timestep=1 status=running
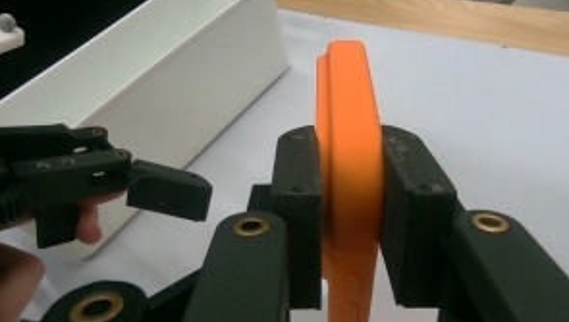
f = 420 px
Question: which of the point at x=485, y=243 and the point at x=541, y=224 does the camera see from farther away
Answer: the point at x=541, y=224

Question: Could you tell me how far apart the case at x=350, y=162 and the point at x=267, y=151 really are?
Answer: 0.272 metres

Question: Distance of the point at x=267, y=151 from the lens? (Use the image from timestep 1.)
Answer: 0.358 metres

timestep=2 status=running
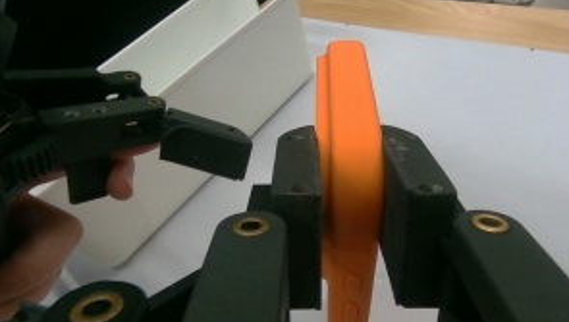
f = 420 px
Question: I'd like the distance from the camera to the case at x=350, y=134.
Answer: 0.092 metres

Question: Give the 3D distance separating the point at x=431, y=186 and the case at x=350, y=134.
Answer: 0.023 metres

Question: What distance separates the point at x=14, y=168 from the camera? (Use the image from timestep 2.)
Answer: 0.152 metres

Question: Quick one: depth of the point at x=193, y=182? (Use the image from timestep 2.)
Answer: 0.352 metres

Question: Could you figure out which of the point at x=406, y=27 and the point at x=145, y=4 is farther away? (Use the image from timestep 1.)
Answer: the point at x=406, y=27

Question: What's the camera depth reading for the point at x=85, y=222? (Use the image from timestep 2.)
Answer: 0.290 metres

